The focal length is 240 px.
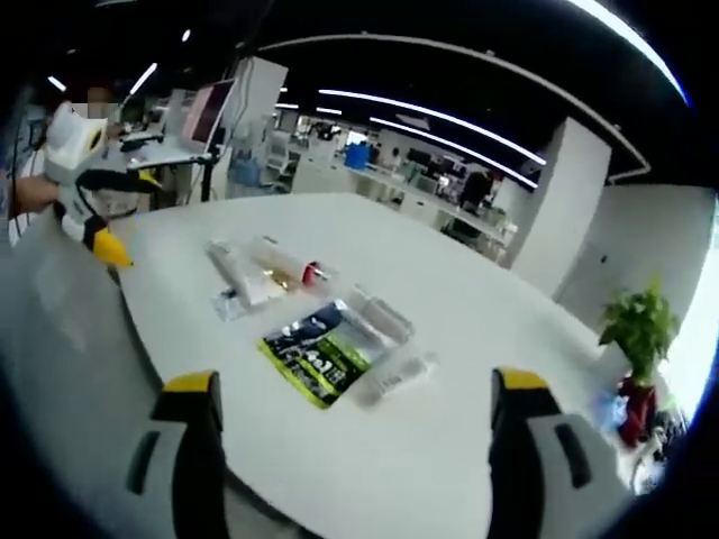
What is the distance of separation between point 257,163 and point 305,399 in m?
3.728

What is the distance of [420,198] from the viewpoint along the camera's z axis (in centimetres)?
231.9

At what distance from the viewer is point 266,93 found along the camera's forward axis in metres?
3.335

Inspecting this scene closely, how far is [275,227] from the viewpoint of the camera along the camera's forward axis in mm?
561

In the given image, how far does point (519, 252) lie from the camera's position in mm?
2185

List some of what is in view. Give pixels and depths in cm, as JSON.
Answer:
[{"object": "green sachet", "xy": [318, 356], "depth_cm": 26.8}]

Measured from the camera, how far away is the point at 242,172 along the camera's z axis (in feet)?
10.143

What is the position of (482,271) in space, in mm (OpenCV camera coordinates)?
(480, 11, 813)

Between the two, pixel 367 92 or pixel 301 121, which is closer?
pixel 367 92

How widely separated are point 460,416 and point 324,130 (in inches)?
220.75

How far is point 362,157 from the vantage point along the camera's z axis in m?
2.788

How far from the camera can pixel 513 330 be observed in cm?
48.2

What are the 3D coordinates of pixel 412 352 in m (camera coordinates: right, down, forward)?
(0.083, 0.125, 0.329)

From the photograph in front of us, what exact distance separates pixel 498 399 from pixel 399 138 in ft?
19.350

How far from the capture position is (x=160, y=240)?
0.347 metres

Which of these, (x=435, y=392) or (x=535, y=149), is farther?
(x=535, y=149)

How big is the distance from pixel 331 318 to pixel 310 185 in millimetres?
2866

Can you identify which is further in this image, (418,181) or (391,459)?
(418,181)
